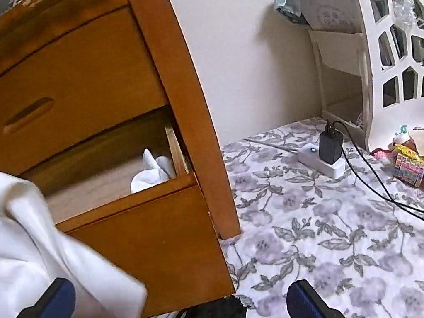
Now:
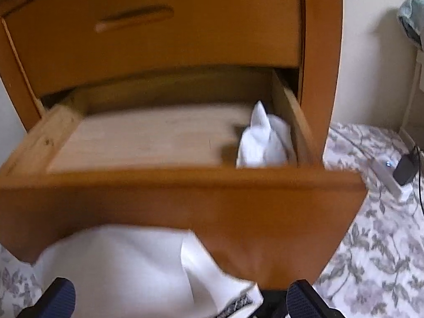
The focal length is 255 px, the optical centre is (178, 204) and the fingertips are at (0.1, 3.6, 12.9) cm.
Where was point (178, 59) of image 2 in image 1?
[70, 138]
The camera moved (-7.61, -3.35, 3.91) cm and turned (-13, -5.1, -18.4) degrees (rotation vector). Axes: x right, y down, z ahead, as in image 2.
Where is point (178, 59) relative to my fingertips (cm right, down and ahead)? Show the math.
Match in image 1: (70, 138)
Lens distortion: too large to triangulate
Depth by eye ≈ 26.8 cm
Right of the camera ≈ 0.1 cm
Down from the camera ≈ -17.2 cm
From the fingertips = (right, down, depth) - fingertips = (0.1, -17.2, 26.8) - (0.1, 3.6, 12.9) = (0.0, -20.8, 13.9) cm
If I closed now, would that point be between the fingertips? no
